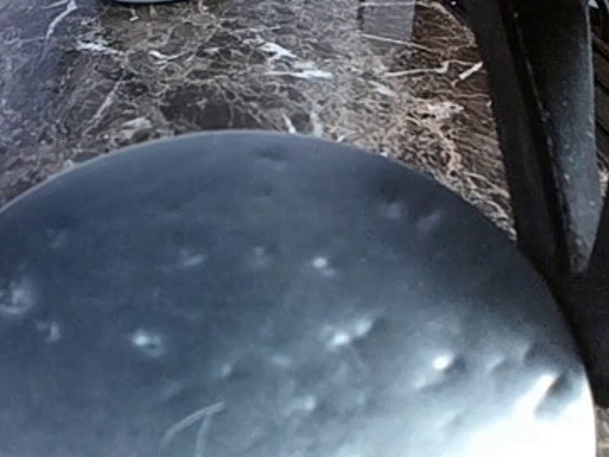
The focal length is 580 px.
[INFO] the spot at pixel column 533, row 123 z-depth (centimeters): 7.5
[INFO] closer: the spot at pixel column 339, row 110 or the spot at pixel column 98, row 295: spot at pixel column 98, row 295
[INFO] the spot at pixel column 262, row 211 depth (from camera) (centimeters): 7.6
